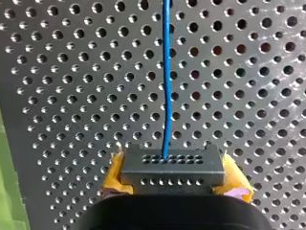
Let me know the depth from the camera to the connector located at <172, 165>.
4.5 inches.
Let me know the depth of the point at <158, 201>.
3.2 inches.
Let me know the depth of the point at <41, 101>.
11.5 inches.
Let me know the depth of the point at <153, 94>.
10.9 inches.
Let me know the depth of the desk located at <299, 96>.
10.0 inches.
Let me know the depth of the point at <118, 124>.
11.4 inches.
